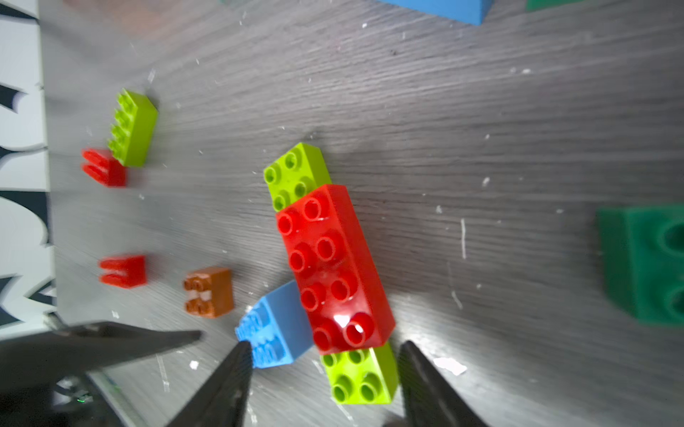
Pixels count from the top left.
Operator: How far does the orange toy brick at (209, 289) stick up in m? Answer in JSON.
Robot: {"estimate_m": 0.024}
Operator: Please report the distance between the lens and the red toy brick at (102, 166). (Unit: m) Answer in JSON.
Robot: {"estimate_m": 0.282}
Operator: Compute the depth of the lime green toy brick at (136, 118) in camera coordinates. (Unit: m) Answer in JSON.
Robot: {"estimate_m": 0.238}
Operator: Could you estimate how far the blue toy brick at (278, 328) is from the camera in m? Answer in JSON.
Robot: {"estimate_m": 0.113}
